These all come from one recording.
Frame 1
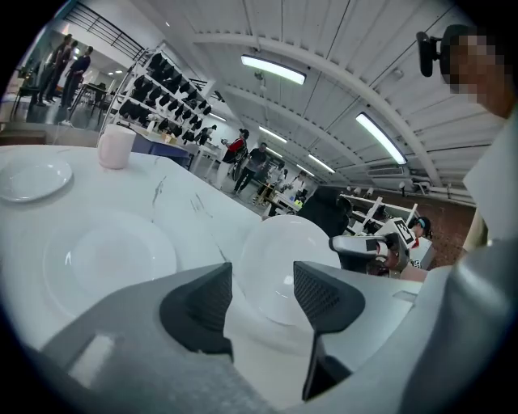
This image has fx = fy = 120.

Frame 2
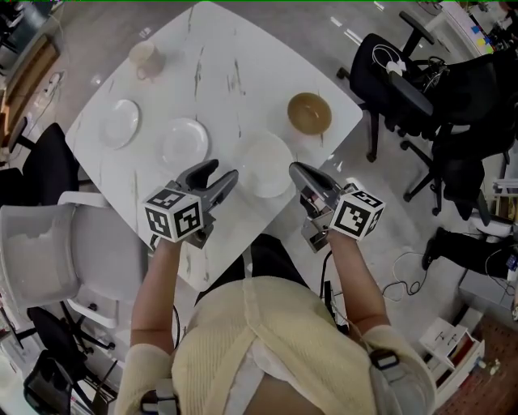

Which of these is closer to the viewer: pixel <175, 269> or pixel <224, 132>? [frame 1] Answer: I'd say pixel <175, 269>.
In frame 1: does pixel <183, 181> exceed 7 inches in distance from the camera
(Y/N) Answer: Y.
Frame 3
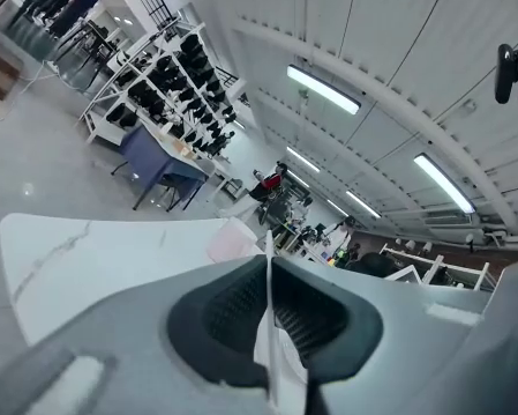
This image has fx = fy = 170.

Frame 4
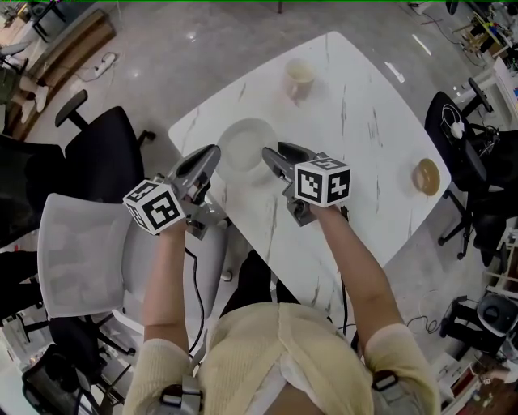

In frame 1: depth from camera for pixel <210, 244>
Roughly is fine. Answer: I'd say 8 inches.
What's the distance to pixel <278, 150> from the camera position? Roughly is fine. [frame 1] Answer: Maybe 192 inches.
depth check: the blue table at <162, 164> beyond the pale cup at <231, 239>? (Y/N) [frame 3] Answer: Y.
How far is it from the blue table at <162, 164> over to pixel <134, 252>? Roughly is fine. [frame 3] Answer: Estimated: 54 inches.
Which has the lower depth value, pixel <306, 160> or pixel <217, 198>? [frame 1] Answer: Pixel <217, 198> is in front.
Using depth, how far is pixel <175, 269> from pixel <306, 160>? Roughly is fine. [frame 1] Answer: approx 210 inches
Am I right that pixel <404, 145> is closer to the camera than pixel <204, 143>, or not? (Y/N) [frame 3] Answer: Y.
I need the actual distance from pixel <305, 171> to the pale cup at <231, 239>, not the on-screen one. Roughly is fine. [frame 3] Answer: Looks like 193 inches.
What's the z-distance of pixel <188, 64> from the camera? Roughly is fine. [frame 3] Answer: Roughly 67 inches from the viewpoint.
